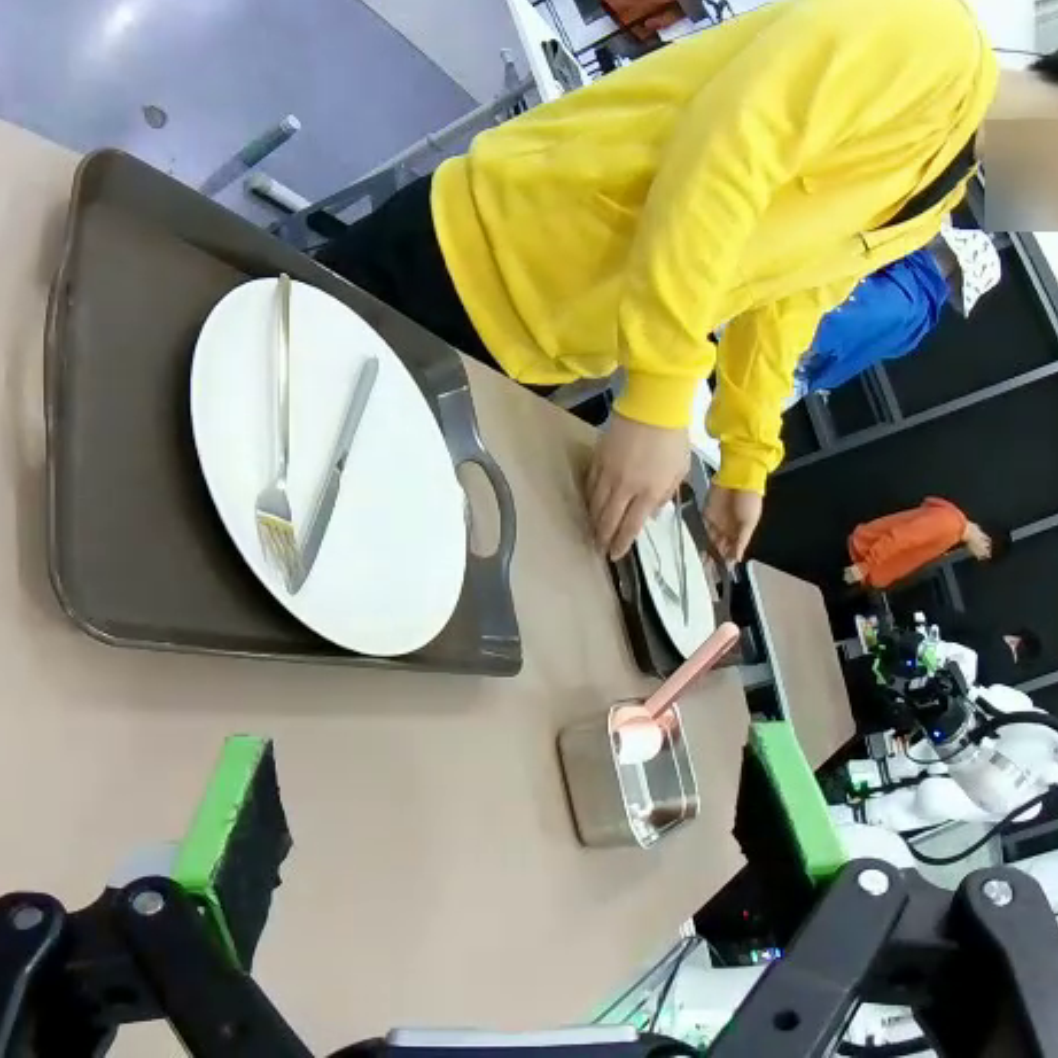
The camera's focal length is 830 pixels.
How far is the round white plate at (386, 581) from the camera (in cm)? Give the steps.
Actual span ≈ 25.0 cm
Edges: (244, 284), (410, 650)
Span in pixels = √((410 − 244)² + (650 − 284)²) = 402 px
Depth = focal length × actual span / span in pixels = 830 × 25.0 / 402 = 51.6 cm
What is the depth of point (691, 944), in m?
1.106
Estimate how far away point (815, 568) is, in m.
4.292
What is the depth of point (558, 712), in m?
0.706
